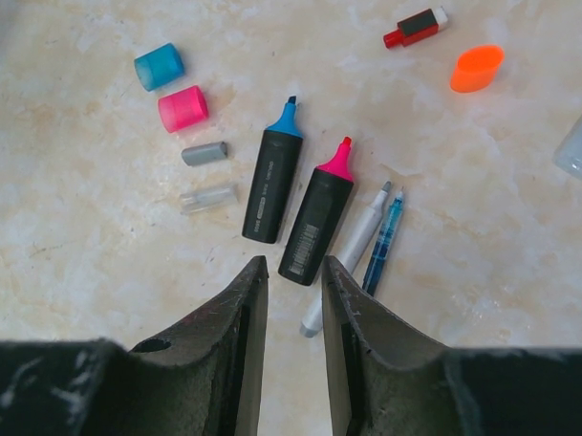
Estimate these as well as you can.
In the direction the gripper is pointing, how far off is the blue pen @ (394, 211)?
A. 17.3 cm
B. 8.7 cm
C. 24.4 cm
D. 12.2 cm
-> B
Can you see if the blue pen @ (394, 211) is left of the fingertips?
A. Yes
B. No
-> B
